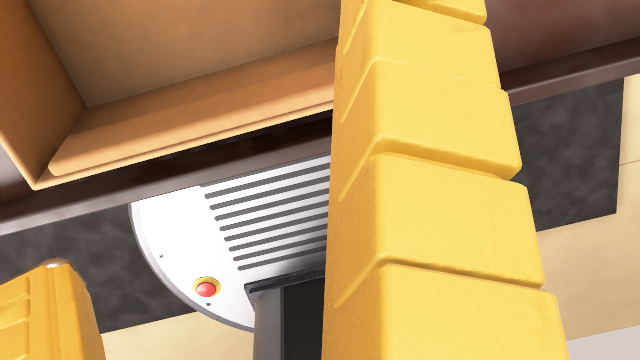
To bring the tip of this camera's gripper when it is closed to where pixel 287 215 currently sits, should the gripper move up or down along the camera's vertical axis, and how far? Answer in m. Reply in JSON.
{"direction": "down", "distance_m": 0.047}

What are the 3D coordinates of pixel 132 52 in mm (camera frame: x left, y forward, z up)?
(83, 241, 57)

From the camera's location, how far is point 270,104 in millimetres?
188

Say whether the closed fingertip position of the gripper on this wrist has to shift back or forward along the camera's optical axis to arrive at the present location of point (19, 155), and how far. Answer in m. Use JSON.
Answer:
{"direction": "forward", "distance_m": 0.053}

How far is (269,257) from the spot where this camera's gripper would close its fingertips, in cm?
78.0

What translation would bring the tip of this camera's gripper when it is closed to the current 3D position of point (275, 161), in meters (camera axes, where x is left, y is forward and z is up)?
(0.015, 0.117, 0.018)

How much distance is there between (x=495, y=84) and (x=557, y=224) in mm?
1279

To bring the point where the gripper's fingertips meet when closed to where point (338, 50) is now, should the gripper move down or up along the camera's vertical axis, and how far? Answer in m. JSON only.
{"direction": "up", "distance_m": 0.031}

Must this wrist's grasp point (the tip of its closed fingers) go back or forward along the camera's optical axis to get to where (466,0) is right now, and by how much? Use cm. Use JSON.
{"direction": "back", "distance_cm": 6.7}

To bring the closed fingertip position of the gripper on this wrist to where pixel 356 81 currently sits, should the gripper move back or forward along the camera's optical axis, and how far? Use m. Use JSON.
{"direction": "back", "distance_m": 0.073}

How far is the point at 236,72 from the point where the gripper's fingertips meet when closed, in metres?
0.118

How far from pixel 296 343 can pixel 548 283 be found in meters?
0.814

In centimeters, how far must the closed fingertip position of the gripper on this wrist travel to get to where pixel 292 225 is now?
73.5

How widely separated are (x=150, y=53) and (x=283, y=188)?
0.596 m

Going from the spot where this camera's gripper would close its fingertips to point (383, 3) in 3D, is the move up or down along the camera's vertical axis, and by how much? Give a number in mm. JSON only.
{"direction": "up", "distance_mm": 32}

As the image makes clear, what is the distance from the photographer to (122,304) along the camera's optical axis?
1.279 m

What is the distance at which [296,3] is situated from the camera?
0.234 metres

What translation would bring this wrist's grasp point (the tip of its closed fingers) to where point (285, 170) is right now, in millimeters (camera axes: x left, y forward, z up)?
(46, 677, 24)

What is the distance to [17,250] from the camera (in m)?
1.175

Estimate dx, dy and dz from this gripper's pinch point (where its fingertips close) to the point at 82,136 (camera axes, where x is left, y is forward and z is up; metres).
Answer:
(0.086, 0.068, 0.026)
